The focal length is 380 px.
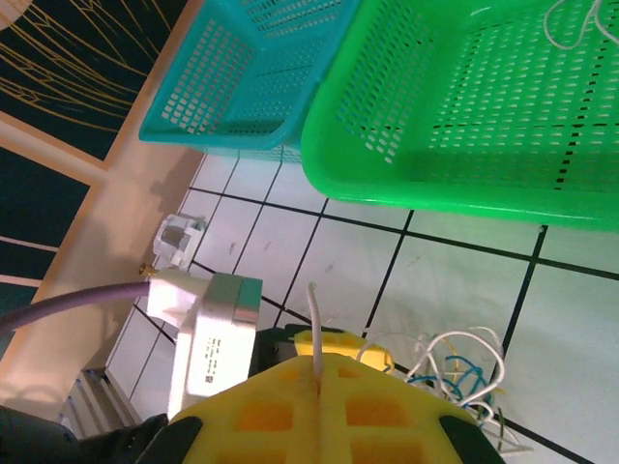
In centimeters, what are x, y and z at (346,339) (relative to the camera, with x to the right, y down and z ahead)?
(2.4, 6.7, 24.5)

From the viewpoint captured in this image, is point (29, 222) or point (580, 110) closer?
point (580, 110)

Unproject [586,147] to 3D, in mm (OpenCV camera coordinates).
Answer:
(178, -57, 243)

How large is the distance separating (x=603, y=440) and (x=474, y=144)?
205mm

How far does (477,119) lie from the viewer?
11.95 inches

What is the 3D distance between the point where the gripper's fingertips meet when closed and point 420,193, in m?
0.13

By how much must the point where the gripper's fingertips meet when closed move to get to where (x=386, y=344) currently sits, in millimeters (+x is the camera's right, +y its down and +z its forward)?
(56, 48, 196)

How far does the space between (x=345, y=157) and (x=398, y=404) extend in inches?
9.54

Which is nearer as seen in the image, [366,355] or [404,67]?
[366,355]

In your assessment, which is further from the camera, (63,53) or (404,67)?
(63,53)

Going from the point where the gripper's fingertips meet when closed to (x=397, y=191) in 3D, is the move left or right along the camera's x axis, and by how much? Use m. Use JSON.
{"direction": "right", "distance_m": 0.046}

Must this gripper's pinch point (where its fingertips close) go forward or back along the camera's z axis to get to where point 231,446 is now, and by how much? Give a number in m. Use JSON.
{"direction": "back", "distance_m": 0.035}

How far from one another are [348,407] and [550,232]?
232mm

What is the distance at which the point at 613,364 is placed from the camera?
0.20 metres

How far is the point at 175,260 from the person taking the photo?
0.52 metres

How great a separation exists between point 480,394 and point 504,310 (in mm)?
55

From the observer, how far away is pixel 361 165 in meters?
0.30

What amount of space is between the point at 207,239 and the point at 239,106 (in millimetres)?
219

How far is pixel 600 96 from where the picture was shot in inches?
9.77

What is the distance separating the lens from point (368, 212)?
0.35m

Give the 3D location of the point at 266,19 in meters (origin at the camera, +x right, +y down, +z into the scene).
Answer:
(-0.063, -0.317, 0.556)

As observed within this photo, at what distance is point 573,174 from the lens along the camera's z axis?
0.24 metres

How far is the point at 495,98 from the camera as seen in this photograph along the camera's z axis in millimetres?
299

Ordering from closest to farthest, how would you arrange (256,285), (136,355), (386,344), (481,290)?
(256,285), (481,290), (386,344), (136,355)

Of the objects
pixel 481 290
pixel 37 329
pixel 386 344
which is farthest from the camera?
pixel 37 329

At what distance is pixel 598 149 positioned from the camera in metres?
0.24

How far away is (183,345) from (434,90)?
0.982 ft
